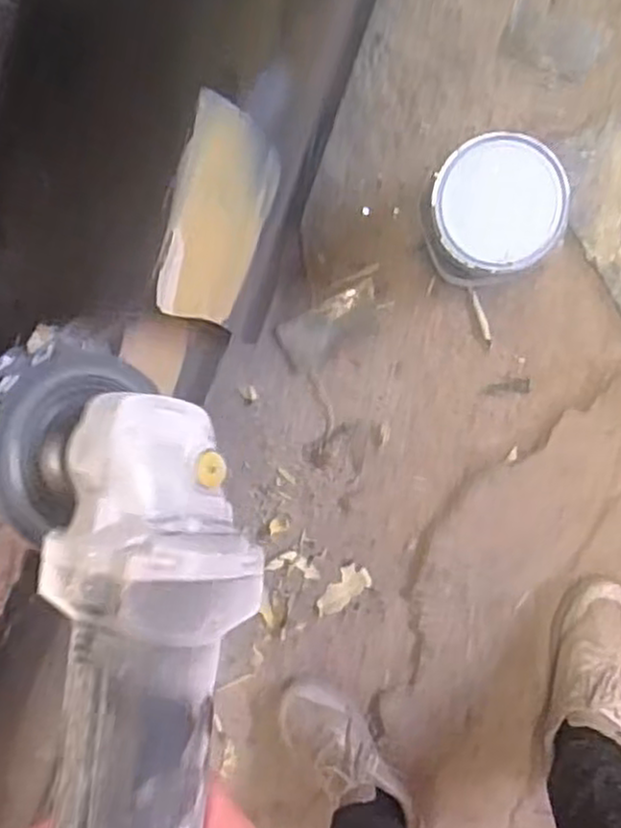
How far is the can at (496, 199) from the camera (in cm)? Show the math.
Opposite edges: (496, 131), (496, 280)
Physical span: about 18.3 cm
Span in the image = 280 - 131 = 149 px
Focal length: about 740 px
Depth = focal length * physical span / span in the image = 740 * 18.3 / 149 = 90.9 cm
